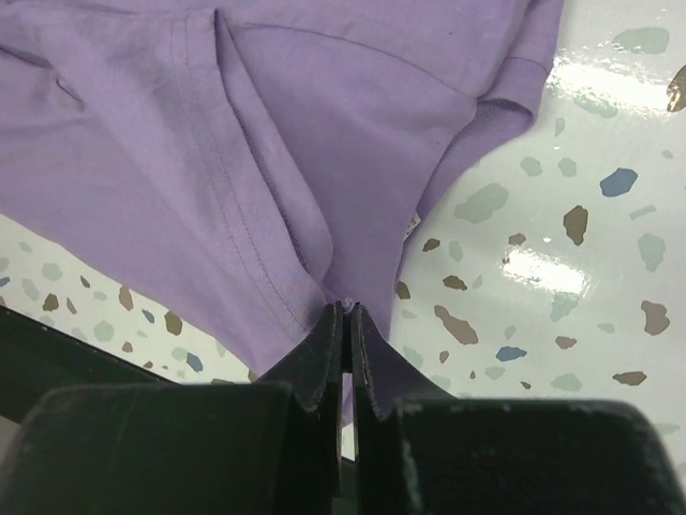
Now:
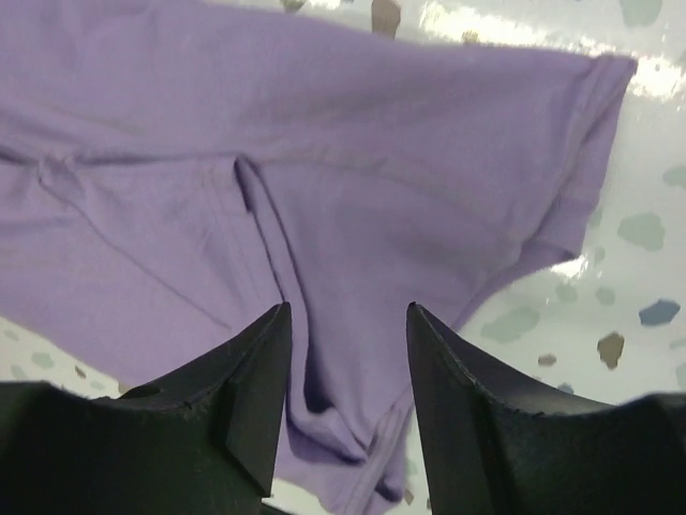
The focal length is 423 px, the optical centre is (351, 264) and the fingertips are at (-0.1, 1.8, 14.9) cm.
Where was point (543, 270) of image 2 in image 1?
[509, 144]
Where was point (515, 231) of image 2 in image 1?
[469, 85]
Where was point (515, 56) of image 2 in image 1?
out of view
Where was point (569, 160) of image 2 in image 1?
[517, 14]
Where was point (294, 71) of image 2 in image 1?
out of view
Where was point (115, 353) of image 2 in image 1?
[118, 254]
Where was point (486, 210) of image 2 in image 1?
[443, 68]
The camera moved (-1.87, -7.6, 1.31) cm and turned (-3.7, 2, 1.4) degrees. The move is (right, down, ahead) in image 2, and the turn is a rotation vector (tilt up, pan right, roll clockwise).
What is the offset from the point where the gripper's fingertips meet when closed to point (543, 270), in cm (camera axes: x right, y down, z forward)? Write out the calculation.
Match in image 1: (509, 144)
Lens distortion: small
Corrected for the turn = (509, 144) rotated by (3.7, -2, -1.4) degrees = (492, 112)
Shift in y = 112 - 270 = -158 px
Pixels from centre = 112 - 264 = -152 px
Depth = (focal length * move down - pixels from centre * move ahead) / shift = (423 * (-7.6) - (-152) * 1.31) / (-158) = (-3214.8 - (-199.12)) / (-158) = -3015.68 / (-158) = 19.1 cm
Right of the camera = (x - centre x) * depth / focal length = (543 - 351) * 19.1 / 423 = 8.7 cm
Down from the camera = (y - centre y) * depth / focal length = (270 - 264) * 19.1 / 423 = 0.3 cm
From the fingertips = (right, down, depth) - fingertips = (8.7, 0.3, 19.1) - (-0.1, 1.8, 14.9) = (8.8, -1.5, 4.2) cm
Between the fingers? no
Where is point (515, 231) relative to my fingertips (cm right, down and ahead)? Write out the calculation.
Match in image 1: (469, 85)
Lens distortion: small
Corrected for the turn = (469, 85) rotated by (3.7, -2, -1.4) degrees = (452, 51)
Shift in y = 51 - 231 = -180 px
Pixels from centre = 51 - 264 = -213 px
Depth = (focal length * move down - pixels from centre * move ahead) / shift = (423 * (-7.6) - (-213) * 1.31) / (-180) = (-3214.8 - (-279.03)) / (-180) = -2935.77 / (-180) = 16.3 cm
Right of the camera = (x - centre x) * depth / focal length = (515 - 351) * 16.3 / 423 = 6.3 cm
Down from the camera = (y - centre y) * depth / focal length = (231 - 264) * 16.3 / 423 = -1.3 cm
From the fingertips = (right, down, depth) - fingertips = (6.3, -1.3, 16.3) - (-0.1, 1.8, 14.9) = (6.4, -3.1, 1.4) cm
Between the fingers? no
